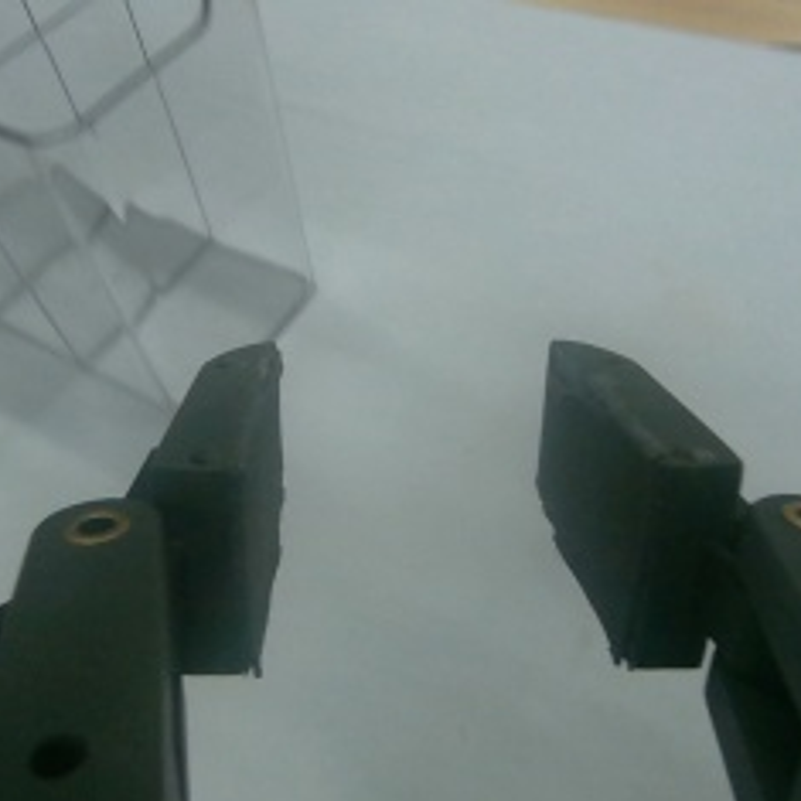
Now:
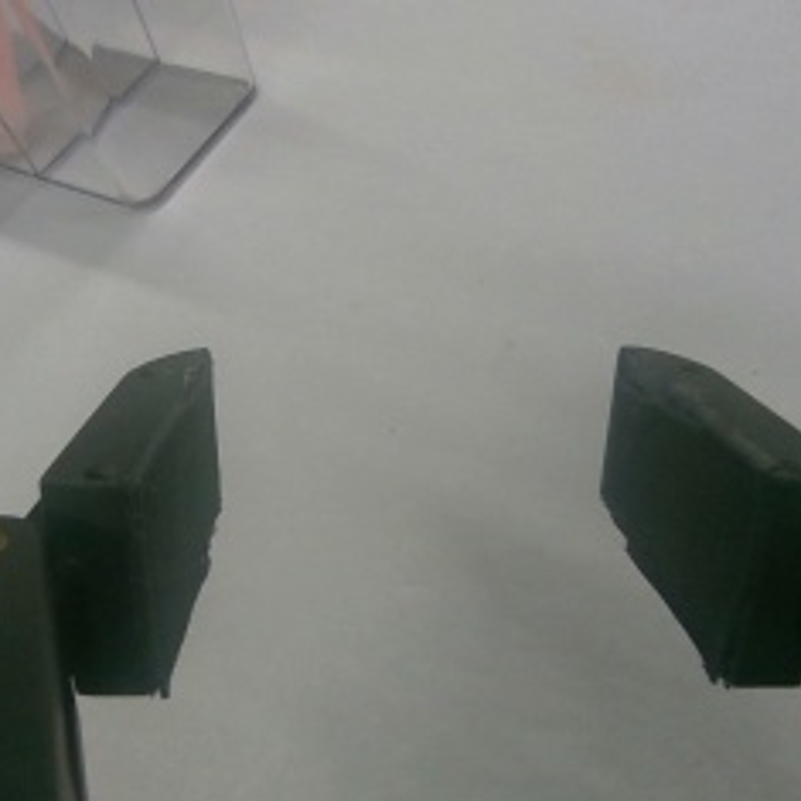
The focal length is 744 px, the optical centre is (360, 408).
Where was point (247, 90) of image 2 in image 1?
[304, 287]
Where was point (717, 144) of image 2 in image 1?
[793, 405]
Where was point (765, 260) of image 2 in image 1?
out of view
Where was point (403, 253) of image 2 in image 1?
[464, 505]
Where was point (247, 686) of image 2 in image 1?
out of view
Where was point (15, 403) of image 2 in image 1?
hidden
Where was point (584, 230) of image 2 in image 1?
hidden
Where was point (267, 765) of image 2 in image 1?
out of view
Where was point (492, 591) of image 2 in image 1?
out of view
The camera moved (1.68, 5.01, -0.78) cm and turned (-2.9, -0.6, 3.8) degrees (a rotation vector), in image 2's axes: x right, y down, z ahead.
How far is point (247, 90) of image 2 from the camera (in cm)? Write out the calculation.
Same point in image 1: (304, 287)
Lens distortion: small
Without the rotation = (304, 287) rotated by (2.9, 0.6, -3.8) degrees = (302, 252)
Disparity in y = 252 − 90 = 162 px
Pixels from centre = 252 − 408 = -156 px
Depth = (focal length × move down − pixels from centre × move ahead) ÷ disparity = (744 × 5.01 − (-156) × (-0.78)) ÷ 162 = (3727.44 − 121.68) ÷ 162 = 3605.76 ÷ 162 = 22.3 cm
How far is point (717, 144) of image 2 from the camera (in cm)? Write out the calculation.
Same point in image 1: (793, 405)
Lens distortion: small
Without the rotation = (793, 405) rotated by (2.9, 0.6, -3.8) degrees = (802, 338)
Disparity in y = 338 − 144 = 194 px
Pixels from centre = 338 − 408 = -70 px
Depth = (focal length × move down − pixels from centre × move ahead) ÷ disparity = (744 × 5.01 − (-70) × (-0.78)) ÷ 194 = (3727.44 − 54.6) ÷ 194 = 3672.84 ÷ 194 = 18.9 cm
